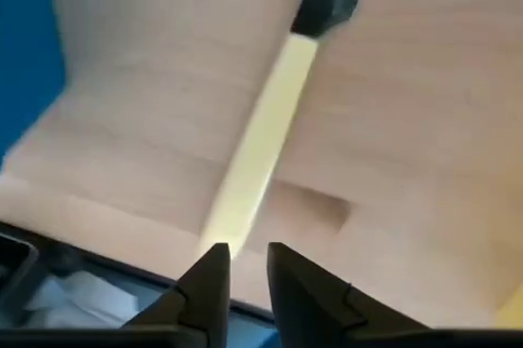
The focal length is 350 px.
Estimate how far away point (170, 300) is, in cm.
6.8
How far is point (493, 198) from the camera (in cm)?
11.7
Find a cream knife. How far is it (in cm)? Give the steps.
Location: (257, 151)
Opposite edges: (251, 115), (287, 132)
Size in pixels = sqrt((287 - 251)**2 + (132 - 115)**2) = 40 px
Real size ~ 1.3 cm
Depth = focal length * real size / size in pixels = 350 * 1.3 / 40 = 11.4 cm
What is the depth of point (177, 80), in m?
0.12
